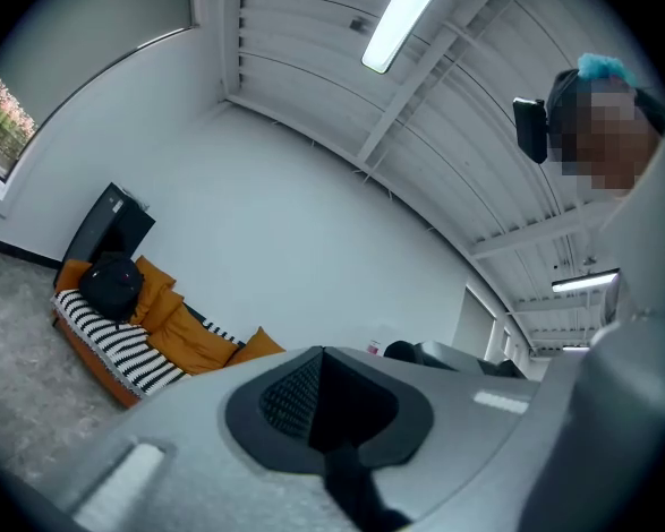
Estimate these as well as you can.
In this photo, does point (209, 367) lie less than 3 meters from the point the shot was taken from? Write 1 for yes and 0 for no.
1

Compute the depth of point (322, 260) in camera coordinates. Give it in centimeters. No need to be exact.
187 centimeters

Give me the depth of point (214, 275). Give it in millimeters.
1480 millimeters

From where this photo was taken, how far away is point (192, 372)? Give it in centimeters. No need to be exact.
93 centimeters

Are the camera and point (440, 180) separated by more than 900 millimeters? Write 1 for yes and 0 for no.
1

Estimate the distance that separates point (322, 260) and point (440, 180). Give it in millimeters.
1875 millimeters

